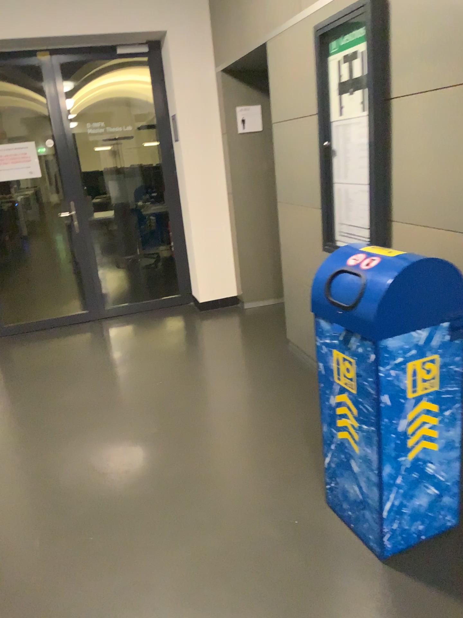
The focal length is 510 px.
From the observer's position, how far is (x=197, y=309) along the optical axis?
16.1 ft

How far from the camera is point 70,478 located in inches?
97.5

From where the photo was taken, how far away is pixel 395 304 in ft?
4.99

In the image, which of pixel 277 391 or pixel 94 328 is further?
pixel 94 328

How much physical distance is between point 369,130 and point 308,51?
854mm

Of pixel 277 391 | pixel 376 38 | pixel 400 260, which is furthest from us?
pixel 277 391

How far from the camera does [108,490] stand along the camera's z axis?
236cm

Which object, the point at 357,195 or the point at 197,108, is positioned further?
the point at 197,108

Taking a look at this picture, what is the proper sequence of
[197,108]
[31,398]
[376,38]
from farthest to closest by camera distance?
[197,108], [31,398], [376,38]

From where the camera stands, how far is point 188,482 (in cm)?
235

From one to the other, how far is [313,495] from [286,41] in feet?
8.39

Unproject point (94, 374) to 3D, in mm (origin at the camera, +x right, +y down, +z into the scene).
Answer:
(-972, 512, 3643)

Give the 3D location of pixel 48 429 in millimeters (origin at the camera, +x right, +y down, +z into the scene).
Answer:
(-1051, 735, 2949)

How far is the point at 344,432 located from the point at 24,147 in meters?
3.92

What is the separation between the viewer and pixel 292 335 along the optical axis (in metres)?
3.97

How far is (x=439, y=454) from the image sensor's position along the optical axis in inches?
68.6

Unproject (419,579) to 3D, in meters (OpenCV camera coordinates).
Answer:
(0.64, 0.94, 1.74)

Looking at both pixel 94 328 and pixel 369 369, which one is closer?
pixel 369 369

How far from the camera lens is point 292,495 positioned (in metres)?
2.21

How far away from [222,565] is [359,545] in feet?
1.69

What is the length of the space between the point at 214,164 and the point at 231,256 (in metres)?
0.84

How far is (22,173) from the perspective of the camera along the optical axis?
4.43 m

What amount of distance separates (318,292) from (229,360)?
184cm
